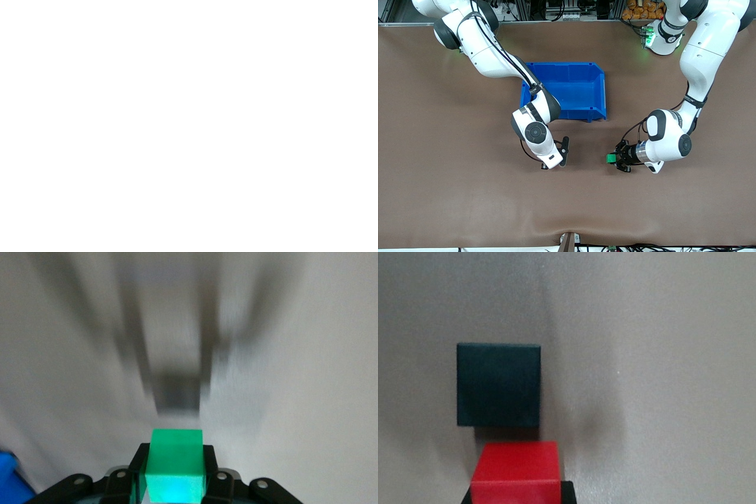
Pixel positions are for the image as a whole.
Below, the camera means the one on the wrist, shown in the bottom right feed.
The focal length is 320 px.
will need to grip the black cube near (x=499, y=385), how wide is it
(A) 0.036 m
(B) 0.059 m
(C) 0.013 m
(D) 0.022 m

A

